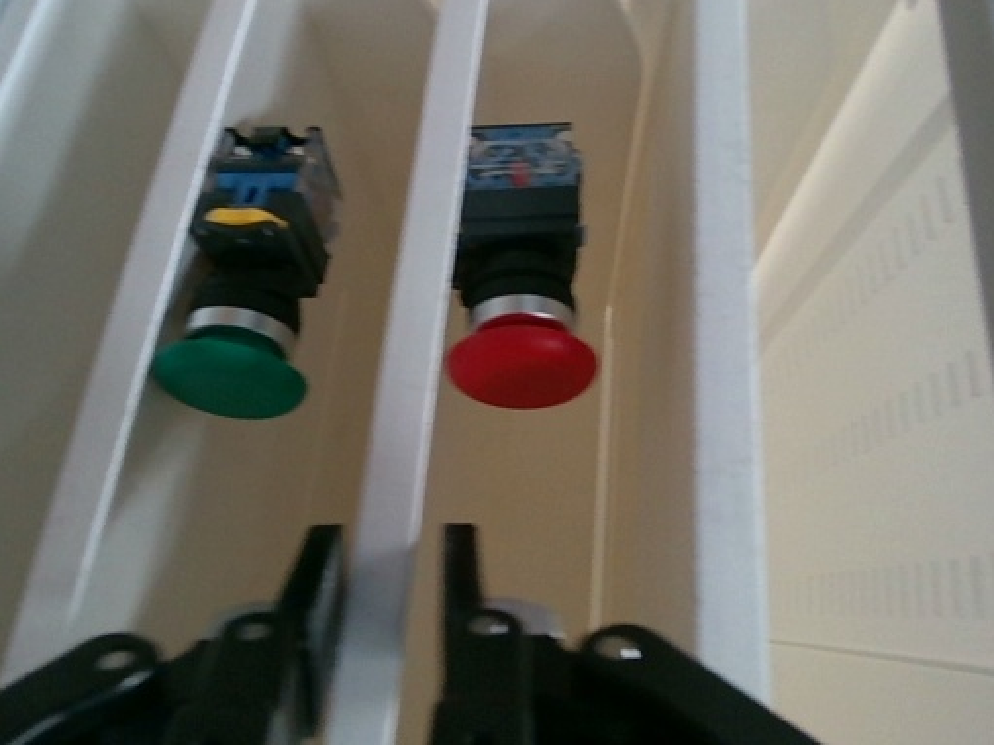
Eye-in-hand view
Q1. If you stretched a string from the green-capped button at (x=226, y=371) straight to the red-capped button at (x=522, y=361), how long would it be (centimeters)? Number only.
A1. 7.2

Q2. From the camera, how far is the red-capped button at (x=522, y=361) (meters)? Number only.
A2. 0.183

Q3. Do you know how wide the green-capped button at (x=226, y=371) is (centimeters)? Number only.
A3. 3.5

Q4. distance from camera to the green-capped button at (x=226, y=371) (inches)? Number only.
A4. 7.3

